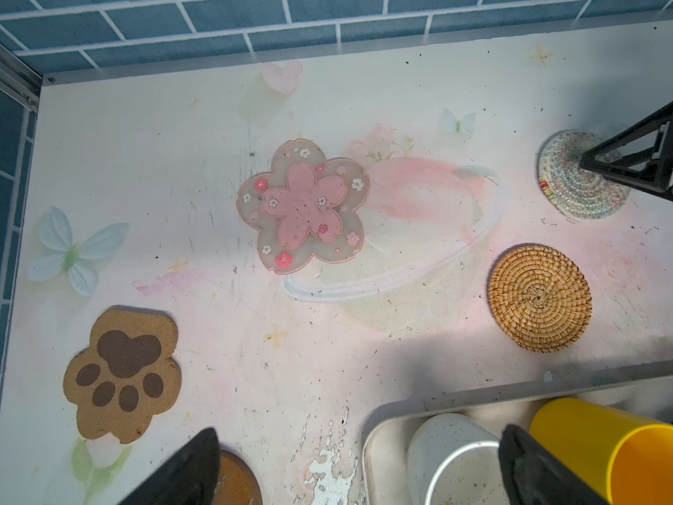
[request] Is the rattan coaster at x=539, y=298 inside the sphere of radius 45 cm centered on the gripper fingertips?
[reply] Yes
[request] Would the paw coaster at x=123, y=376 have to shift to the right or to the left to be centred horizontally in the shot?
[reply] Right
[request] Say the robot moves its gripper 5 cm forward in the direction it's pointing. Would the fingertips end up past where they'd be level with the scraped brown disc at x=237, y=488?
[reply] No
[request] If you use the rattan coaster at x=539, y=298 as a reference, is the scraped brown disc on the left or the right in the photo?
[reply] Left
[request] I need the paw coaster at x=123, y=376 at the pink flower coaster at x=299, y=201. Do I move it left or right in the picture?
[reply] Right
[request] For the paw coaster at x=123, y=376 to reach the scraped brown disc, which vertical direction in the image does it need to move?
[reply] Down
